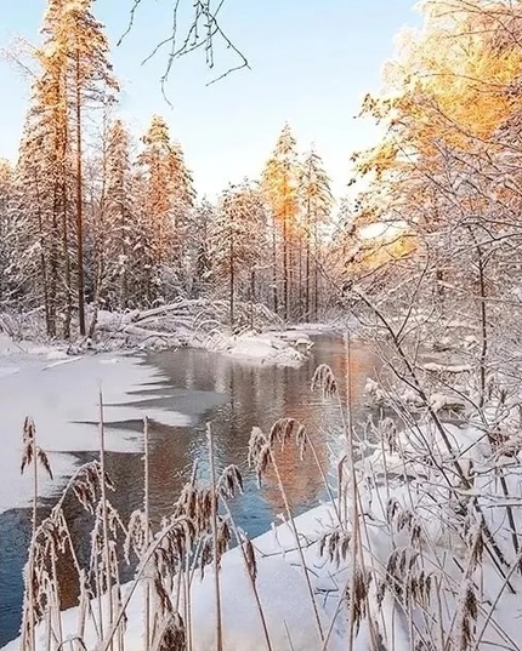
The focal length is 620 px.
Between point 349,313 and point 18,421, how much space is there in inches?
321

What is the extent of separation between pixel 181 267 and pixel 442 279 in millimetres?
41190

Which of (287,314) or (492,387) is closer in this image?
(492,387)

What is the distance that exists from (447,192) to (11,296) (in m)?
31.6

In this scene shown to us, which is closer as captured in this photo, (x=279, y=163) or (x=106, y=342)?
(x=106, y=342)

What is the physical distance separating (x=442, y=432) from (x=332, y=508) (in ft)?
5.25

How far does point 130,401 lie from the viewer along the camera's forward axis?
44.4 ft

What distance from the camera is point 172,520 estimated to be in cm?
173

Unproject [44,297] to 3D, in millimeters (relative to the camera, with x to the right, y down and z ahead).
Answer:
(-10373, -1387, 29428)

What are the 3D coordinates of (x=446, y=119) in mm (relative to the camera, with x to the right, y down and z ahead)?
(1068, -1199, 3557)

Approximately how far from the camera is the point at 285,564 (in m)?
3.92

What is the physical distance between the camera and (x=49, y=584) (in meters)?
1.90

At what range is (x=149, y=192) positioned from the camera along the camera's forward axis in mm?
38490

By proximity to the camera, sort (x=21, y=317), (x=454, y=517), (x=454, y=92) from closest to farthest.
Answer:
(x=454, y=517), (x=454, y=92), (x=21, y=317)

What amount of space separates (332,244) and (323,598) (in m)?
3.06

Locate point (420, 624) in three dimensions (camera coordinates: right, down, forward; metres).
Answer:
(0.76, 1.43, 3.04)

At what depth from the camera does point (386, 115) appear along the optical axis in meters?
11.3

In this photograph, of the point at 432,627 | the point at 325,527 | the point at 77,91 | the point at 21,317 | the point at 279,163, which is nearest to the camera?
the point at 432,627

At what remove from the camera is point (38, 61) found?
24.3m

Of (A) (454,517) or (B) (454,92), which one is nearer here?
(A) (454,517)

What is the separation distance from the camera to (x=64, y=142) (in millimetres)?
23827

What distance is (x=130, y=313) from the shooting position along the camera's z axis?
30.1 metres

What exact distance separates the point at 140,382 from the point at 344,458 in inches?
583
